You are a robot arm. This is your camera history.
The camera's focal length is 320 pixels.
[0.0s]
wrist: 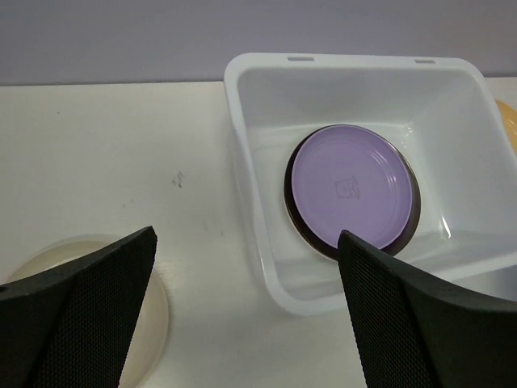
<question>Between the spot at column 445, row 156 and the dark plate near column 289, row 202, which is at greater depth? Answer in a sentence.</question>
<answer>Of the spot at column 445, row 156 and the dark plate near column 289, row 202, the one sitting further away is the spot at column 445, row 156.</answer>
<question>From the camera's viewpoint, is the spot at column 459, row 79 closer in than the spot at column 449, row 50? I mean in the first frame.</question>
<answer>Yes</answer>
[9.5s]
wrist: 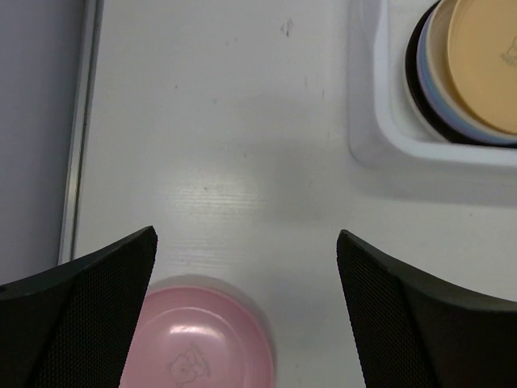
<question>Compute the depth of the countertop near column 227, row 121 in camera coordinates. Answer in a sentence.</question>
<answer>The picture puts the countertop near column 227, row 121 at a depth of 403mm.</answer>
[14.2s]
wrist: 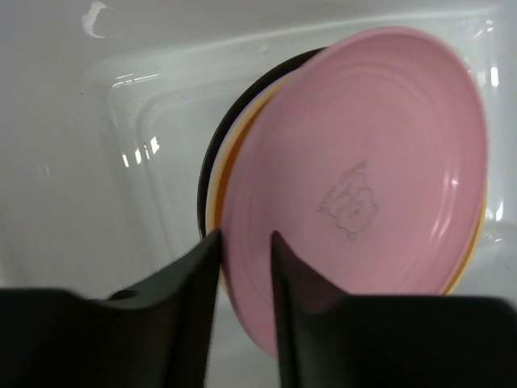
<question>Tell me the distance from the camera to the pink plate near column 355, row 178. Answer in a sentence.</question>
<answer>Looking through the camera, the pink plate near column 355, row 178 is about 174mm away.</answer>
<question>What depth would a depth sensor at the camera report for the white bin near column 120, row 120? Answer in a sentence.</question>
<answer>In this image, the depth of the white bin near column 120, row 120 is roughly 238mm.</answer>
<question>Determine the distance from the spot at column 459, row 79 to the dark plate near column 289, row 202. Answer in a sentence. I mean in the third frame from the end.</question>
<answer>A string stretched from the spot at column 459, row 79 to the dark plate near column 289, row 202 would measure 348mm.</answer>
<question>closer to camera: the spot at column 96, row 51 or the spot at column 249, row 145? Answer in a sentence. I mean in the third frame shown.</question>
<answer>Of the spot at column 96, row 51 and the spot at column 249, row 145, nearest the camera position is the spot at column 249, row 145.</answer>
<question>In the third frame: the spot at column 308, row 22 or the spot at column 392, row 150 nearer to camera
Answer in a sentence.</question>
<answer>Between the spot at column 308, row 22 and the spot at column 392, row 150, the one more in the foreground is the spot at column 392, row 150.</answer>
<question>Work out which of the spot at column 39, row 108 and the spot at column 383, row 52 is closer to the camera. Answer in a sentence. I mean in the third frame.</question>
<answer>Of the spot at column 39, row 108 and the spot at column 383, row 52, the lower depth value goes to the spot at column 383, row 52.</answer>
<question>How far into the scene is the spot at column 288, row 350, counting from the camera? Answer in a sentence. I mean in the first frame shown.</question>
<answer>The z-distance from the camera to the spot at column 288, row 350 is 433mm.</answer>
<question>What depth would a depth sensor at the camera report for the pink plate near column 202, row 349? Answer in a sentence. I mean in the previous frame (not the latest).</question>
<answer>The camera sees the pink plate near column 202, row 349 at a depth of 367mm.</answer>
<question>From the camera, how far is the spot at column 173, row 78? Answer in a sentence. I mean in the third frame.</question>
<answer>The distance from the camera to the spot at column 173, row 78 is 242mm.</answer>
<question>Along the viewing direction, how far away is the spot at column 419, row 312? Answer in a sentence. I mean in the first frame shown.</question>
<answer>The spot at column 419, row 312 is at a depth of 73mm.</answer>
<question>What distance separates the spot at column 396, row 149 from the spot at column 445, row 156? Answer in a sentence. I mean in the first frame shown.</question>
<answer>The direct distance between the spot at column 396, row 149 and the spot at column 445, row 156 works out to 123mm.</answer>
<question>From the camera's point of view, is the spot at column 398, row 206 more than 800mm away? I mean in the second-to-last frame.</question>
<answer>No</answer>
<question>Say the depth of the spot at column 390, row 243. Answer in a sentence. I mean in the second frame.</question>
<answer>The camera is separated from the spot at column 390, row 243 by 397mm.</answer>
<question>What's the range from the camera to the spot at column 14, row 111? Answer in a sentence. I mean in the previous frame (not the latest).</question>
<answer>The distance from the camera to the spot at column 14, row 111 is 330mm.</answer>
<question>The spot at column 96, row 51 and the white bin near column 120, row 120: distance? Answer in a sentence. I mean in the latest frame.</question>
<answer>The estimated distance from the white bin near column 120, row 120 to the spot at column 96, row 51 is 51mm.</answer>
